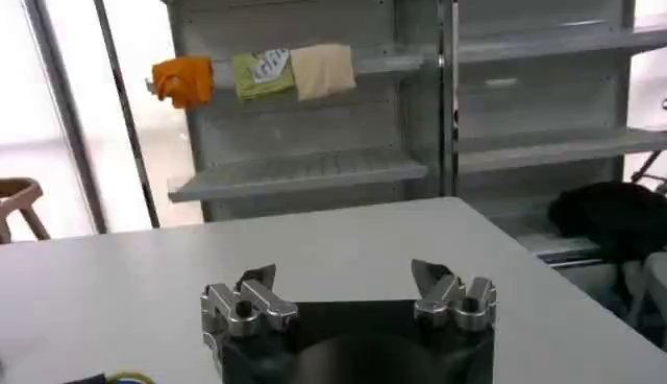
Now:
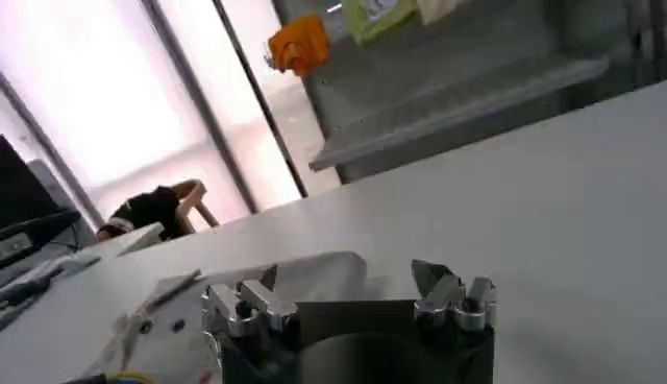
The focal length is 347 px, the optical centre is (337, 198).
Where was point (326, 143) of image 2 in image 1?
[196, 176]
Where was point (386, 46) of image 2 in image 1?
[271, 104]
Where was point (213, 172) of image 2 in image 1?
[58, 176]
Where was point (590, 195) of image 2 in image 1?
[337, 273]
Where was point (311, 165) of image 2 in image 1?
[170, 195]
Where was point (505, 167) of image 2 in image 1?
[304, 239]
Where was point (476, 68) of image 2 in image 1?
[343, 144]
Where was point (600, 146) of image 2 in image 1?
[367, 237]
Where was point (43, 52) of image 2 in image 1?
out of view
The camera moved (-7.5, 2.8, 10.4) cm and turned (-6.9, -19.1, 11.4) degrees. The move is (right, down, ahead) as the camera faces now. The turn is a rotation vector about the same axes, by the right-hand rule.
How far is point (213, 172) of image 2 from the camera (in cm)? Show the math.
Match in image 1: (58, 176)
Lens distortion: small
With the camera's turn undone = (58, 176) rotated by (6.9, 19.1, -11.4) degrees = (209, 177)
Shift in y = 177 - 172 = 5 px, too small to triangulate
Depth by eye ≈ 207.1 cm
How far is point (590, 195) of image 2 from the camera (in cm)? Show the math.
Match in image 1: (337, 273)
Lens distortion: small
With the camera's turn undone = (337, 273) rotated by (6.9, 19.1, -11.4) degrees = (467, 220)
Shift in x = 467 - 590 = -123 px
Pixels from centre = 467 - 337 = 130 px
Depth = (focal length * move right - pixels from centre * move ahead) / shift = (347 * (-7.5) - 130 * 10.4) / (-123) = (-2602.5 - 1352) / (-123) = -3954.5 / (-123) = 32.2 cm
